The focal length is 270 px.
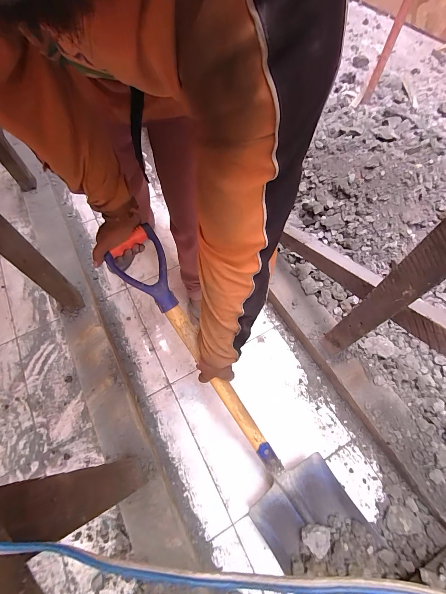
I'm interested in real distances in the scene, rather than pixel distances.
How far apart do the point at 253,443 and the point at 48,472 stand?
1.967 ft

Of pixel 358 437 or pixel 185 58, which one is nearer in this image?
pixel 185 58

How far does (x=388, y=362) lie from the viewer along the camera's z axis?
0.825m

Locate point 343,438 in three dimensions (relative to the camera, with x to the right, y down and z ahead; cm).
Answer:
(35.8, 41.9, 80.7)

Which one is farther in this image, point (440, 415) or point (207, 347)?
point (440, 415)

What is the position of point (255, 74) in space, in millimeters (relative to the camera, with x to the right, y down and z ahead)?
(20, -135, 166)

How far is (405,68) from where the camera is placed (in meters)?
1.946

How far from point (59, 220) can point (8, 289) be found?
0.329 metres

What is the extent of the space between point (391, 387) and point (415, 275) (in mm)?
500

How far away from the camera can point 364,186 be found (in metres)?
0.881

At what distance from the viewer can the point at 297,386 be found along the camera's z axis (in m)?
0.879

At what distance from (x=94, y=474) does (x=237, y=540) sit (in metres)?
0.495

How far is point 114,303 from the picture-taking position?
1019 mm

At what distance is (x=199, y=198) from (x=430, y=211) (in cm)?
103.5

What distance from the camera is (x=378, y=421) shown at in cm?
74.2

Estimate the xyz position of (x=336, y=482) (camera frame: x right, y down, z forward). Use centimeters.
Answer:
(28.9, 47.5, 69.5)

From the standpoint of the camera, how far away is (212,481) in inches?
30.05

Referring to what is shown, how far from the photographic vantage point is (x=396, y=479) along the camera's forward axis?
2.443 ft

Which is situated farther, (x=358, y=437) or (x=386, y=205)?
(x=386, y=205)

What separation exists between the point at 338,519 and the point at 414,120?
203.7cm

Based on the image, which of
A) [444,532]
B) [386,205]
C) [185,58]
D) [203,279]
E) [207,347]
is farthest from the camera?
[386,205]

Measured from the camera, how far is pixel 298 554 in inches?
25.98

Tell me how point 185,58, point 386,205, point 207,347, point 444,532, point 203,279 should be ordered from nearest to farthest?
point 185,58, point 203,279, point 207,347, point 444,532, point 386,205
